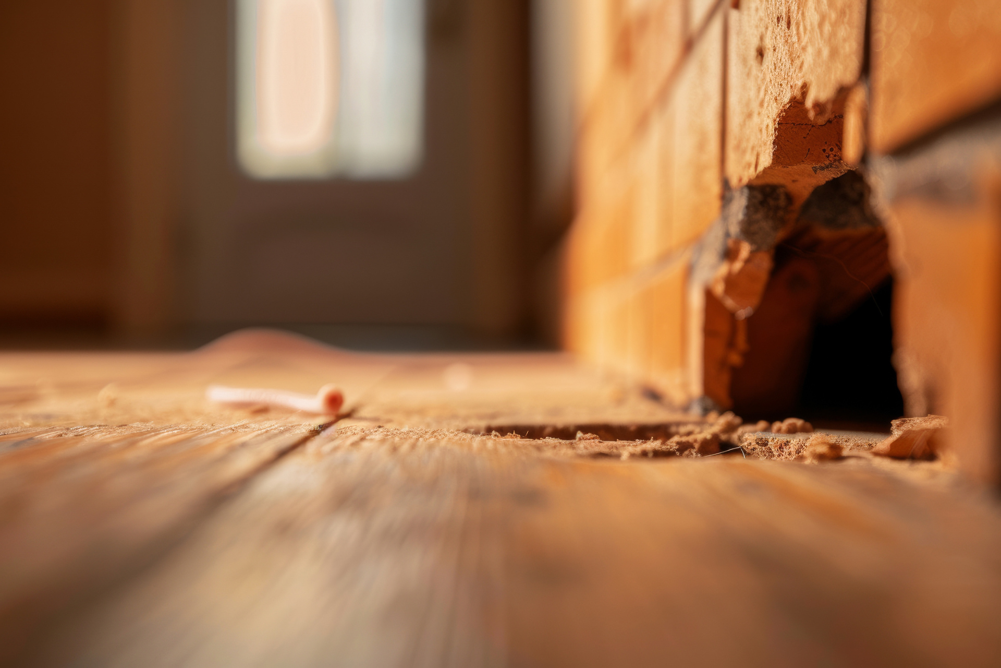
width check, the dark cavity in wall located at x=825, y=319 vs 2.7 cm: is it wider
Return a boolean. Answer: True
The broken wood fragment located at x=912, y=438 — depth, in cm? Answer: Approximately 15.3 cm.
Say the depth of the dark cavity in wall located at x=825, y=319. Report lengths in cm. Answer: Approximately 23.2 cm.
